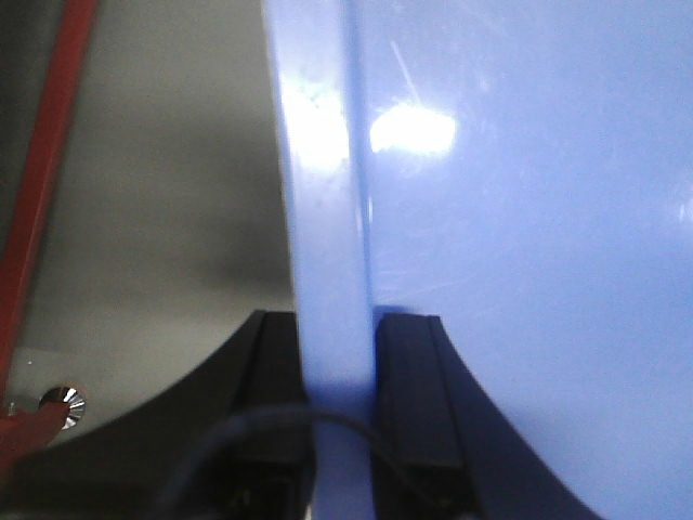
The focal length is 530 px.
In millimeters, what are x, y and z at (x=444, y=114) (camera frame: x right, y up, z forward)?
(26, 29, 126)

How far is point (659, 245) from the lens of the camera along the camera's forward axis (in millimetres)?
145

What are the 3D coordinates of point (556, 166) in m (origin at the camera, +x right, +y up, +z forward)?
(0.056, 0.018, 0.136)

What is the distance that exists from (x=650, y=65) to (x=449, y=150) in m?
0.054

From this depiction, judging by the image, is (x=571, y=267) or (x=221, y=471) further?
(x=571, y=267)

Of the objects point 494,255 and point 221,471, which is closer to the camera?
point 221,471

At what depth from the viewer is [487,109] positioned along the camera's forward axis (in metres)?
0.129

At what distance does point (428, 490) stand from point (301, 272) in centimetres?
3.5

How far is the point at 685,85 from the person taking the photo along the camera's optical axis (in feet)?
0.440

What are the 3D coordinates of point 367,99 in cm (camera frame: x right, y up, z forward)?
(0.8, 3.1, 12.2)

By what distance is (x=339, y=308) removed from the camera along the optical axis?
8.4cm

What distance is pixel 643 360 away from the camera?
0.155 m

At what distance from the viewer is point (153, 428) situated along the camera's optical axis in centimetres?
7.1

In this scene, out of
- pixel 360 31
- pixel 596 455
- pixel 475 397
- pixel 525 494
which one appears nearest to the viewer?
pixel 525 494

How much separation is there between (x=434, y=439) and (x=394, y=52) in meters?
0.085

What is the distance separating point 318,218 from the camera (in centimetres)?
8.0

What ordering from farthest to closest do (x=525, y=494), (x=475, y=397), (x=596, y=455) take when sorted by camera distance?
(x=596, y=455)
(x=475, y=397)
(x=525, y=494)

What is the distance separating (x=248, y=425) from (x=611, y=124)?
0.375 ft

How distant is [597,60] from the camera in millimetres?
130

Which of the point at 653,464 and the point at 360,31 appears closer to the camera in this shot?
the point at 360,31

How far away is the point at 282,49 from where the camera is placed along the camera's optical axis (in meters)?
0.074

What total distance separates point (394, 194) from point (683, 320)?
0.307ft

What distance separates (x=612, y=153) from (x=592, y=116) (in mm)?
11
